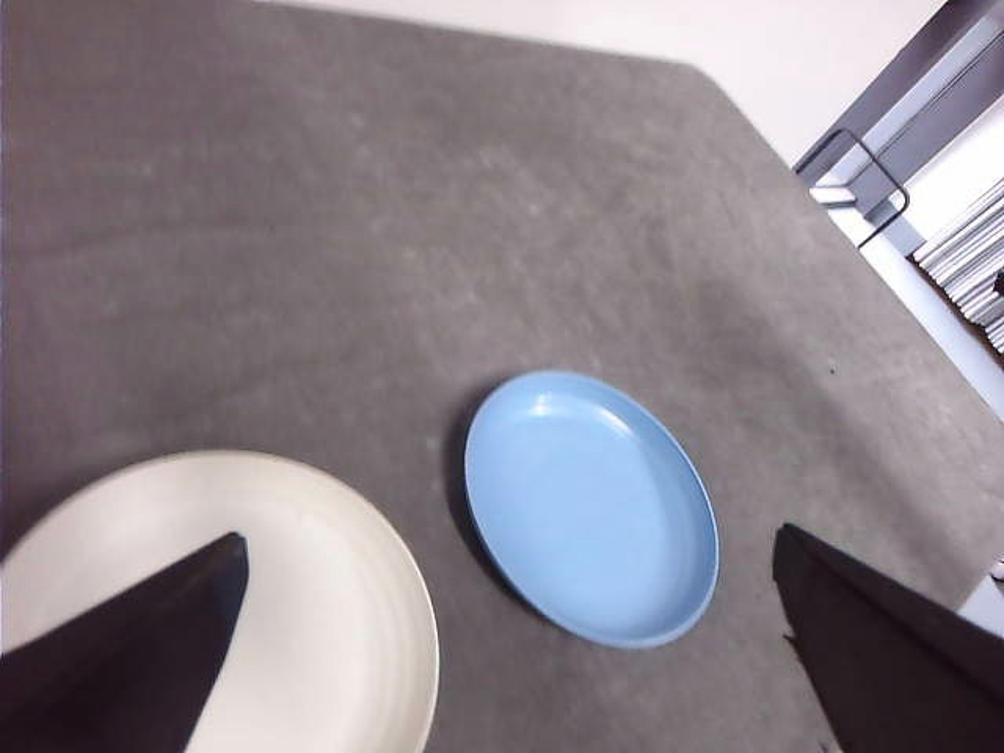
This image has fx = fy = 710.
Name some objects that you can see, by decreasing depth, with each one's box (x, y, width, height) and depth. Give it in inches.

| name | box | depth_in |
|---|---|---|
| blue plate | [466, 372, 252, 276] | 19.7 |
| white plate | [3, 452, 435, 301] | 14.6 |

